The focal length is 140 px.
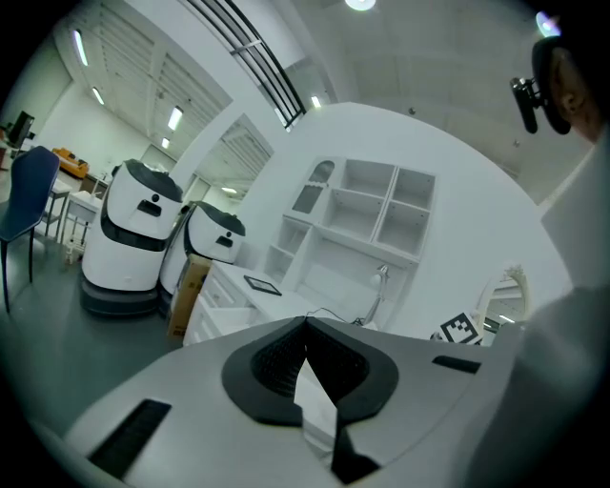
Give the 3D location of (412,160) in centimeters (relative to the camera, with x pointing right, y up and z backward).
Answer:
(100.2, 78.2, -103.4)

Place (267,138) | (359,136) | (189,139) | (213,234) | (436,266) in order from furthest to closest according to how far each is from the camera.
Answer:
(189,139), (267,138), (359,136), (213,234), (436,266)

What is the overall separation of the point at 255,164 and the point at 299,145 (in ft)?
5.285

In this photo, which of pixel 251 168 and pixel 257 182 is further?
pixel 251 168

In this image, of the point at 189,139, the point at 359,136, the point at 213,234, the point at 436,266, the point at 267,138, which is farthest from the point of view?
the point at 189,139

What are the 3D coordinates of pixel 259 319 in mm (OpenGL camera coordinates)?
(-184, -313, -550)

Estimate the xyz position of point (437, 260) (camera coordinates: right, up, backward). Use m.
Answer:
(0.898, -0.105, -0.757)

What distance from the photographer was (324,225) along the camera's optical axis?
3.618 ft

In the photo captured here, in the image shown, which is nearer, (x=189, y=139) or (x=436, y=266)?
(x=436, y=266)

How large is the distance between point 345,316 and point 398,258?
0.518 m

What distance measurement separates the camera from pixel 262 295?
2.204 ft

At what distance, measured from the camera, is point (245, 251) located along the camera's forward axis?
153.9 centimetres

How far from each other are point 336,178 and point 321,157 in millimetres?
302

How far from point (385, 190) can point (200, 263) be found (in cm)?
147.4

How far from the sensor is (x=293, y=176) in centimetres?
160.8

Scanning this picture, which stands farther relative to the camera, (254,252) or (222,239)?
(254,252)

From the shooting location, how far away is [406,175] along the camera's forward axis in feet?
2.748

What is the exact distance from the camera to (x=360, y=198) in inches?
36.90

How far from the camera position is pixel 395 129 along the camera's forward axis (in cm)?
122.0

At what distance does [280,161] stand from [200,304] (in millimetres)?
2007

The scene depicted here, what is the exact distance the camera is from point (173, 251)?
968 mm

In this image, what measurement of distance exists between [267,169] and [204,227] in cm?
134.9

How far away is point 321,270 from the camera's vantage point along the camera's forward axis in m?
1.096
